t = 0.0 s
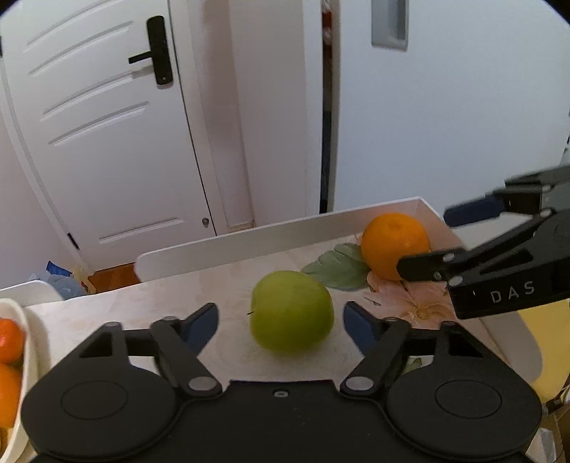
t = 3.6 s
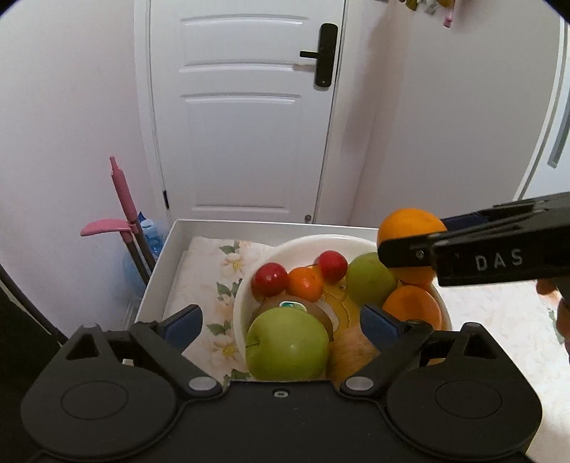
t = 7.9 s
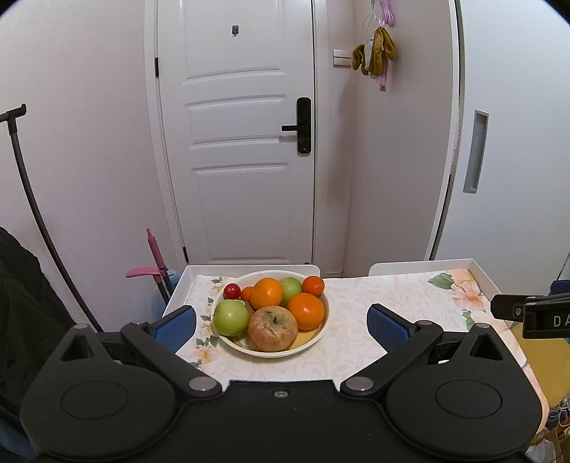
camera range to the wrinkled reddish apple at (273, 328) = 34.5 centimetres.
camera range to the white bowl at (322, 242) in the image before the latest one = 28.1 centimetres.
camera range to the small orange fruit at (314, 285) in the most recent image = 43.6 centimetres.
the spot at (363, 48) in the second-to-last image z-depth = 78.9 centimetres.
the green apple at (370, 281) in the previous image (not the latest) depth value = 22.7 centimetres.
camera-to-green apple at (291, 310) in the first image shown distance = 14.8 centimetres.
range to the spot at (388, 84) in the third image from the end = 22.3 centimetres.
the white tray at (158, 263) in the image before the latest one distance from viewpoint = 23.0 centimetres.
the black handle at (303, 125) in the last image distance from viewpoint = 114.8 centimetres.
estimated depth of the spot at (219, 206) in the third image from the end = 118.8 centimetres.
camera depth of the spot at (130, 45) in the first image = 60.9 centimetres.
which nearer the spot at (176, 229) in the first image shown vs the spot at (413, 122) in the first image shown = The spot at (413, 122) in the first image shown.
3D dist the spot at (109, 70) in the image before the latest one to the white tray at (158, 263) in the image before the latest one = 86.7 centimetres.
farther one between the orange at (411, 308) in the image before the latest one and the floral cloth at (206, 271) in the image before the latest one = The floral cloth.
